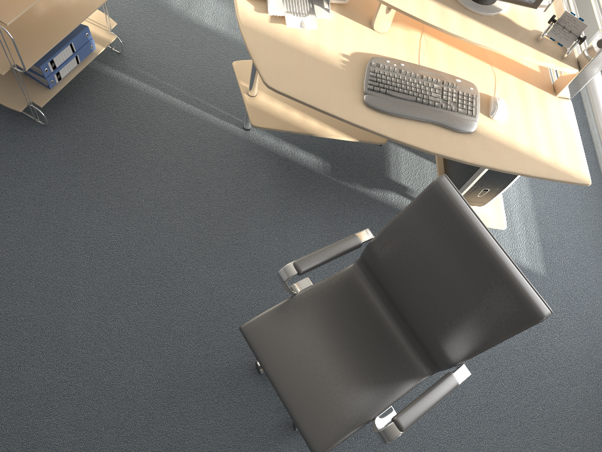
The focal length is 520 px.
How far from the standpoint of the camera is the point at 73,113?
8.43ft

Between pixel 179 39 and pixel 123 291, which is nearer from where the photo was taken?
pixel 123 291

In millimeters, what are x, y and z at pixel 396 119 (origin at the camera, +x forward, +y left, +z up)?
(1987, -364, 407)

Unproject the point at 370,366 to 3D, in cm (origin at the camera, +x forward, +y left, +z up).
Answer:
(178, -24, -48)

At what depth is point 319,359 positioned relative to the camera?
173cm

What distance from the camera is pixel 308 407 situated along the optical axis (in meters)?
1.66

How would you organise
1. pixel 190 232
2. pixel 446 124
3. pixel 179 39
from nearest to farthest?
1. pixel 446 124
2. pixel 190 232
3. pixel 179 39

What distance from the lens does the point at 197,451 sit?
204 cm

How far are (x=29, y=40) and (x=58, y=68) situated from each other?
19cm

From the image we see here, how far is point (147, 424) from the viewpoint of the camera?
80.7 inches

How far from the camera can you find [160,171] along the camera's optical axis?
2.53 metres

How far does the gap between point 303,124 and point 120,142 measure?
2.97 ft

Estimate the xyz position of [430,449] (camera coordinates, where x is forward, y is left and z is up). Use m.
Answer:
(2.21, -0.55, -0.95)

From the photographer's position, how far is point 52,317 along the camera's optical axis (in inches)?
84.7

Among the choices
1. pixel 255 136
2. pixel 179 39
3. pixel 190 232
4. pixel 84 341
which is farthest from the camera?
pixel 179 39

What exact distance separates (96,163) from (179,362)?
1.03 meters

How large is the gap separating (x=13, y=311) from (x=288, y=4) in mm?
1686

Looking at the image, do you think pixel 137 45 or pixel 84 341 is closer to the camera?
pixel 84 341

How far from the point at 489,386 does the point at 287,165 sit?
4.68ft

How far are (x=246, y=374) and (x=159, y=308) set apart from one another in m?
0.47

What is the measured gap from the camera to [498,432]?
90.4 inches

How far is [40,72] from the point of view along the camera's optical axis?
239cm

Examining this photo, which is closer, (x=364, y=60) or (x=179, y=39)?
(x=364, y=60)
